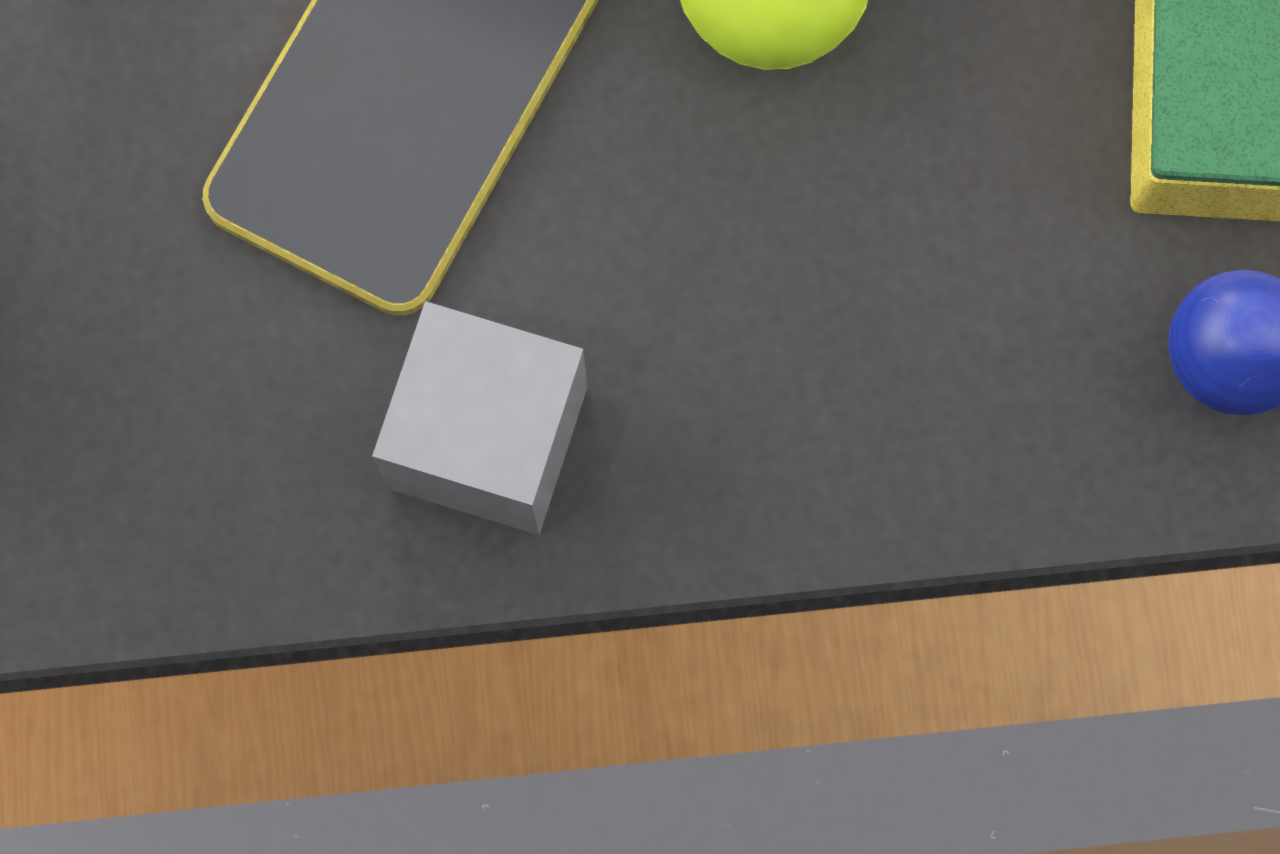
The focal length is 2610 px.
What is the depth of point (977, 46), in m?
0.812
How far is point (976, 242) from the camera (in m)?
0.798
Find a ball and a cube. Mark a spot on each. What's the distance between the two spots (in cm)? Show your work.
Ball: pixel (1230, 342), depth ≈ 74.9 cm
Cube: pixel (481, 417), depth ≈ 73.8 cm
Offset across the image ≈ 21.5 cm
Depth offset = 74.9 - 73.8 = 1.1 cm
Straight-line distance = √(offset across the image² + depth offset²) = √(21.5² + 1.1²) = 21.5 cm
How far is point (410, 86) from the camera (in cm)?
80.1
